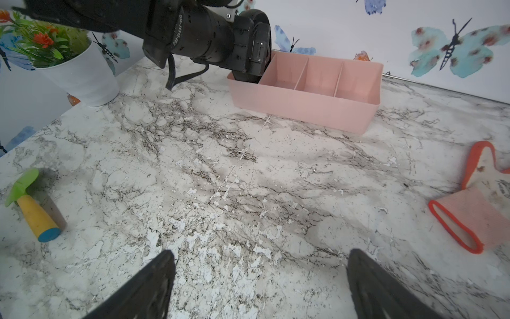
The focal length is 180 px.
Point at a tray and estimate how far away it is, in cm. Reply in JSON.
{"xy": [300, 94], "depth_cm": 33.0}
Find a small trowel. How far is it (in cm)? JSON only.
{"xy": [45, 228], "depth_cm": 28.5}
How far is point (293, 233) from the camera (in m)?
0.266
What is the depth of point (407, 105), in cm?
37.1
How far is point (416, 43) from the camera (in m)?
0.383
